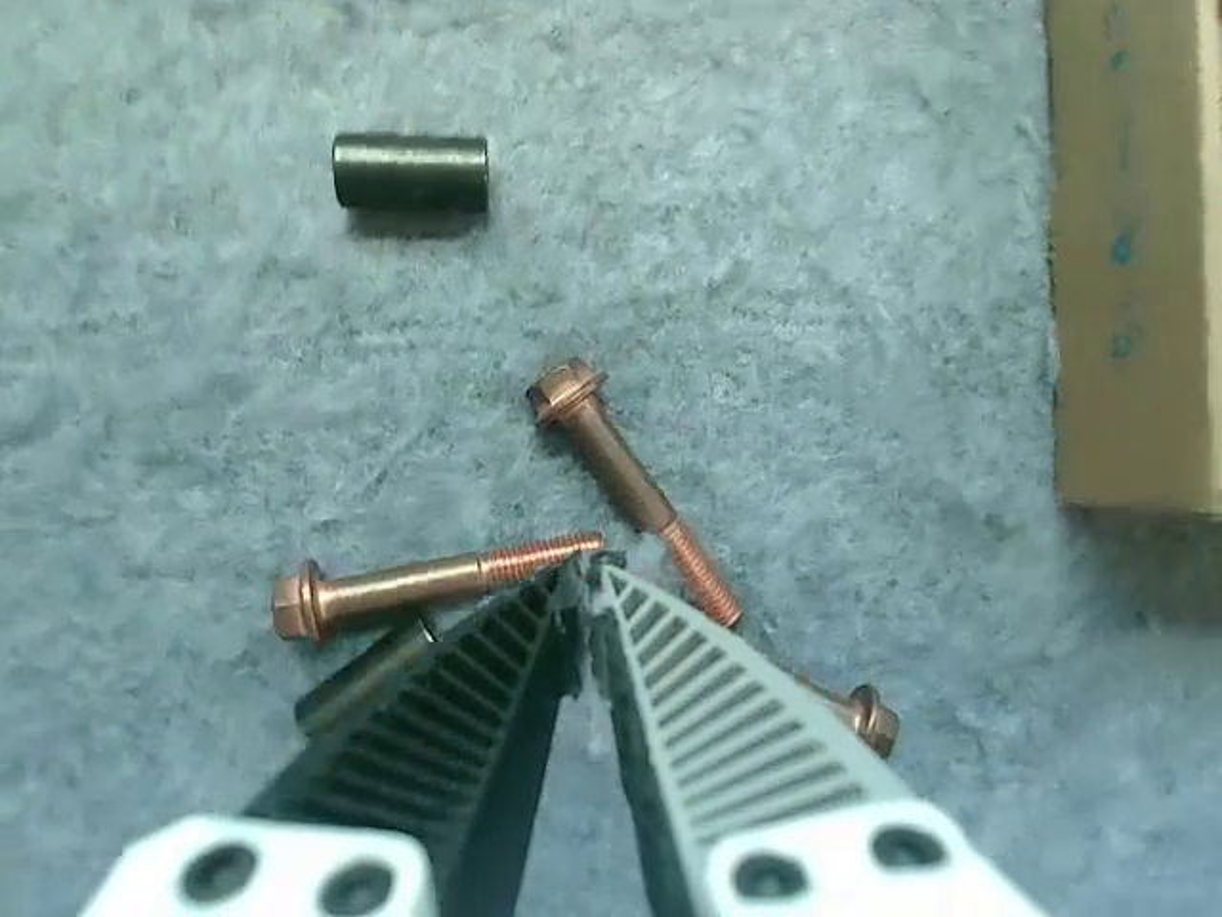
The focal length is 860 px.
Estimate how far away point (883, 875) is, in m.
0.072
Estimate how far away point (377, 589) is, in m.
0.197
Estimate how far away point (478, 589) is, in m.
0.202
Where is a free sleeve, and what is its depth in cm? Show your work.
Location: (411, 172)
Edge pixels: (333, 171), (488, 177)
Apparent size = √((488 - 333)² + (177 - 171)²) = 155 px
Physical size ≈ 3.5 cm
Depth = focal length × physical size / apparent size = 860 × 3.5 / 155 = 19.4 cm
